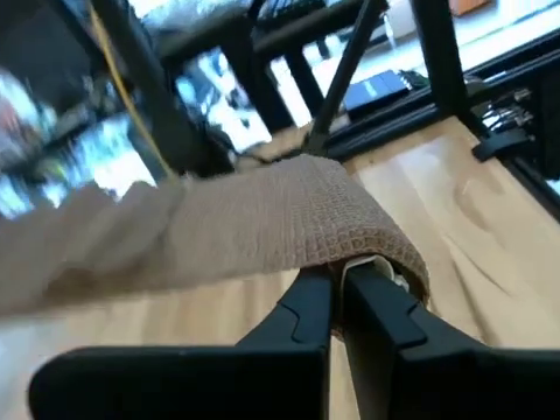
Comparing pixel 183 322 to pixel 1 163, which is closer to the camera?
pixel 183 322

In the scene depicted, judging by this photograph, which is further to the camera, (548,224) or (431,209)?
(431,209)

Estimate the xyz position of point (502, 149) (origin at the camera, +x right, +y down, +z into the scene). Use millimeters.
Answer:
(255, -69, 421)

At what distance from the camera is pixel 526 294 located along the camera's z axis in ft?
0.990

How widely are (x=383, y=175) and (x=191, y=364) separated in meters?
0.488

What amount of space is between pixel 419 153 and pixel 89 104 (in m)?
1.918

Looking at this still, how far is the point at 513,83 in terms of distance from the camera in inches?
19.21

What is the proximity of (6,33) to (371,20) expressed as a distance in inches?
131.81

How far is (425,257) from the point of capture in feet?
1.230

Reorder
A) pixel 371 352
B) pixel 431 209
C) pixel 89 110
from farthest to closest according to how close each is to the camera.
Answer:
pixel 89 110, pixel 431 209, pixel 371 352

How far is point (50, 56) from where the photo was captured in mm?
2922

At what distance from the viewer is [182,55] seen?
0.864 m

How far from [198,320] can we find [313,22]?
641 mm

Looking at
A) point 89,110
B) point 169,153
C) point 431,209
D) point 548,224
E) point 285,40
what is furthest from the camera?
point 89,110

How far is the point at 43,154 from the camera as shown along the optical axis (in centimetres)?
198.5

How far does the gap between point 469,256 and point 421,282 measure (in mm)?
285

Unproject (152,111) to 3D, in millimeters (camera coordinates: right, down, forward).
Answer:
(-174, -134, 521)

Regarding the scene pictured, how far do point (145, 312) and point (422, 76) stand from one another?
1.834 feet

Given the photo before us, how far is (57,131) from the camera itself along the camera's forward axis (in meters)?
1.953

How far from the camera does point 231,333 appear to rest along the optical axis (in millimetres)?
424

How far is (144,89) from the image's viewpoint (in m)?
0.512

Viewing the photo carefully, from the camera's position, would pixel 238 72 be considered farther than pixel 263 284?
Yes

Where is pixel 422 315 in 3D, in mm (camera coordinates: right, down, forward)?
(27, 20, 69)
